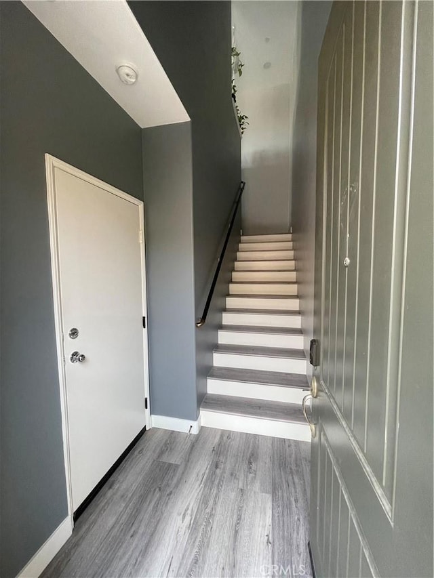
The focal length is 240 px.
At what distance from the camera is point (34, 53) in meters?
1.10

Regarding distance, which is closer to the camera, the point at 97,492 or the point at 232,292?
the point at 97,492

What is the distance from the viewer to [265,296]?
3094 mm

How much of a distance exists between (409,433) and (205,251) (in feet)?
6.73

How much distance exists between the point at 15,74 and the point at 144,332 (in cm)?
167

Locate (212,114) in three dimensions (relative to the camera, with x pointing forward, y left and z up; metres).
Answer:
(2.49, 0.05, 1.81)

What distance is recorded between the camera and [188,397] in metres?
2.07

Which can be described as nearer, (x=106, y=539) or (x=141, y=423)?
(x=106, y=539)

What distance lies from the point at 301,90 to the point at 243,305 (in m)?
2.46

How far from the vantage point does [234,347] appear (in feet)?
8.72

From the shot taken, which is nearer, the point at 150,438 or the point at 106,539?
the point at 106,539

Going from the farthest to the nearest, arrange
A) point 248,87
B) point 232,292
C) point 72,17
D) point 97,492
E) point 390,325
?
1. point 248,87
2. point 232,292
3. point 97,492
4. point 72,17
5. point 390,325

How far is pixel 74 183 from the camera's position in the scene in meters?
1.34

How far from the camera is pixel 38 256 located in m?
1.14

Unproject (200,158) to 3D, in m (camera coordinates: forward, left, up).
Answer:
(2.14, 0.15, 1.17)

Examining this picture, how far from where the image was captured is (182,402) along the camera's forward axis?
82.0 inches

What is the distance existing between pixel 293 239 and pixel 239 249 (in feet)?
2.93

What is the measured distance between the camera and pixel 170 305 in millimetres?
2055

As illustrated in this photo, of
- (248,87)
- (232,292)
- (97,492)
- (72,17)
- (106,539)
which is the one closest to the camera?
(72,17)

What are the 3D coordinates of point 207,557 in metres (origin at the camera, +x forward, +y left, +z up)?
(1.20, 0.05, -1.35)

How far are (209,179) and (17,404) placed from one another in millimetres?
2294

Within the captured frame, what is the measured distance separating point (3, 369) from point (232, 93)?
13.9 ft

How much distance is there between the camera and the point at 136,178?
1912 mm
